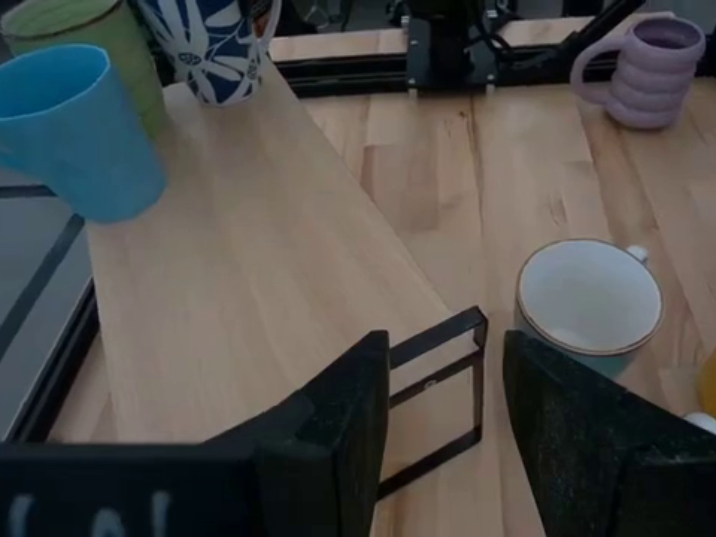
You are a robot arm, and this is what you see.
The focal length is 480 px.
(1) Is a rightward sweep from the image centre the one that risks meeting the blue mug at (103, 161)?
Solution: no
(2) Gripper shoves the blue mug at (103, 161) sideways, camera view: which way does it go, right or left?
Solution: left
(3) If I flick the green mug at (44, 23) sideways toward whichever left-or-right border of the image is closest, does it go left or right?
Solution: left
(4) From the camera's perspective, should a hand pushing the green mug at (44, 23) sideways toward the gripper start on its left or right side?
Solution: left
